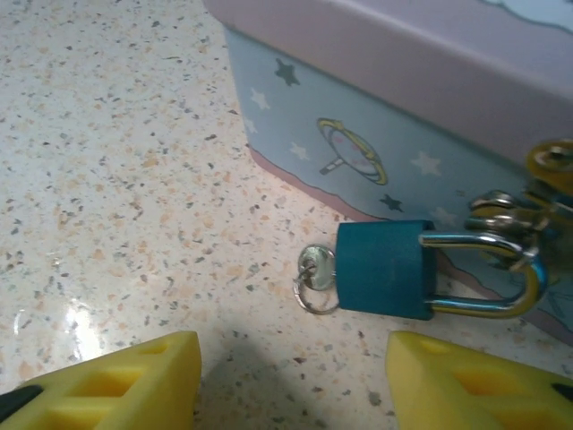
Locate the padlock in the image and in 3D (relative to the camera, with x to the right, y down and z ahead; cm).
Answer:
(383, 269), at (2.4, 1.3, 8.7)

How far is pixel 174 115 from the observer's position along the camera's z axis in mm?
140

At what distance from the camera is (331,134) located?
8.4cm

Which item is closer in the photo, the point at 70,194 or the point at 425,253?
the point at 425,253

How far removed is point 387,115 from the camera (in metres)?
0.068

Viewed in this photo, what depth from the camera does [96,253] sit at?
11.7 centimetres

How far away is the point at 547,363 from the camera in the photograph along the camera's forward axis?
0.098m

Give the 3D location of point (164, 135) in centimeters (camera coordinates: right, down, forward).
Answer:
(-4.8, -3.2, 13.6)

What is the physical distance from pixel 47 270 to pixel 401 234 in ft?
0.367

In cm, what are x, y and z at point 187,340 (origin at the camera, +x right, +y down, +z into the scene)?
(-2.4, 3.0, 8.4)

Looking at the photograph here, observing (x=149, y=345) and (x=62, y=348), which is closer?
(x=149, y=345)

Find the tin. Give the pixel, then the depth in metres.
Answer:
(358, 134), 0.078 metres

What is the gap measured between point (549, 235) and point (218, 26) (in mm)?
155

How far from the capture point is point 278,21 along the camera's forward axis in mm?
62

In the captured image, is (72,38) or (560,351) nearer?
(560,351)

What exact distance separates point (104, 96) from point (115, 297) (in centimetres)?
8.7

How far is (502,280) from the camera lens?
9.3 cm

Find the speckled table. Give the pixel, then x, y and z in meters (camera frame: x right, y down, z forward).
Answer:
[115, 179], at (-0.063, -0.014, 0.128)

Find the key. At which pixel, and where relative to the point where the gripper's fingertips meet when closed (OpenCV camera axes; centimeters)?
(311, 265), offset (0.6, -2.0, 1.9)

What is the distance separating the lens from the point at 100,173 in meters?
0.130

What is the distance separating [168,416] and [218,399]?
0.090 feet
